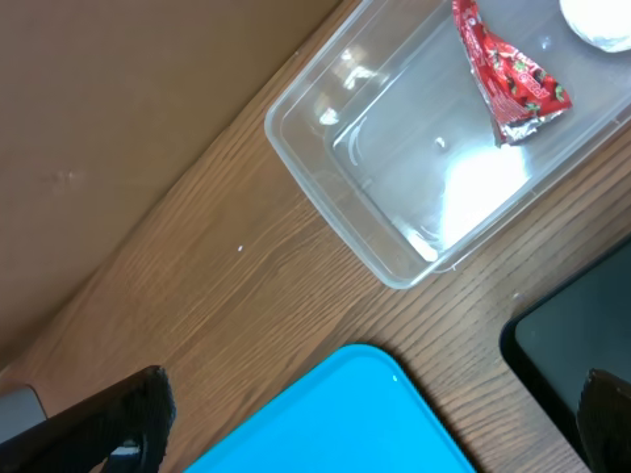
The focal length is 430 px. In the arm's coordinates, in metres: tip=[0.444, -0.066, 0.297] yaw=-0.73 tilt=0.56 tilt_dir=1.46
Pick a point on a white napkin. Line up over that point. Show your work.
White napkin: pixel (627, 20)
Where the gripper would land: (491, 280)
Offset right in the picture ≈ 0.101 m
Offset up in the picture ≈ 0.200 m
Picture right, in the arm's axes = (cos(yaw), sin(yaw)) = (cos(-0.73), sin(-0.73)) = (0.745, -0.667)
Picture up, in the arm's axes = (-sin(yaw), cos(yaw)) = (0.667, 0.745)
Move = offset right · picture right + offset up · picture up = 0.101 · (0.745, -0.667) + 0.200 · (0.667, 0.745) = (0.209, 0.082) m
Target = tip + move = (0.444, -0.066) + (0.209, 0.082) = (0.653, 0.016) m
Distance to move = √(0.209² + 0.082²) = 0.225 m
Lined up before the move (within 0.02 m)? 0.225 ≥ 0.02, so no
